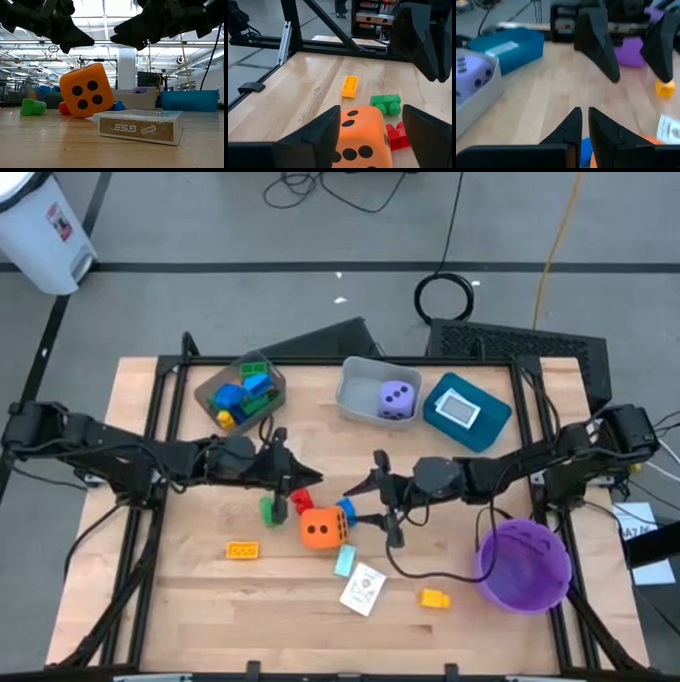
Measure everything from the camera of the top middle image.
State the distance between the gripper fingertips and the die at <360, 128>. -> Around 72 mm, I'd say.
